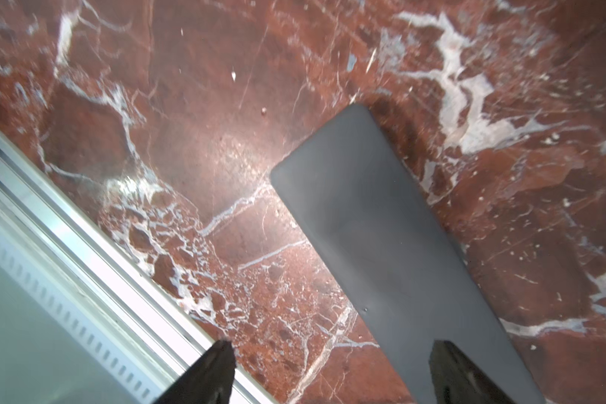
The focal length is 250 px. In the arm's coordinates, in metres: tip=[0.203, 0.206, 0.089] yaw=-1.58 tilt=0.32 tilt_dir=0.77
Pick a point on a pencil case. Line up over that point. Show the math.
Pencil case: at (388, 233)
Going straight down, the gripper lands at: (356, 274)
Offset right in the image ≈ 0.017 m
Offset up in the image ≈ 0.025 m
Image right, in the arm's axes = (cos(yaw), sin(yaw)) = (cos(-1.58), sin(-1.58)) = (-0.009, -1.000)
Image up, in the arm's axes = (-sin(yaw), cos(yaw)) = (1.000, -0.009)
Move = offset right * image right + offset up * image up = 0.017 * (-0.009, -1.000) + 0.025 * (1.000, -0.009) = (0.025, -0.017) m
New position = tip + move = (0.203, 0.206) + (0.025, -0.017) = (0.228, 0.189) m
Distance to move = sqrt(0.025^2 + (-0.017)^2) = 0.030 m
Already lined up (within 0.02 m)? 0.030 >= 0.02, so no
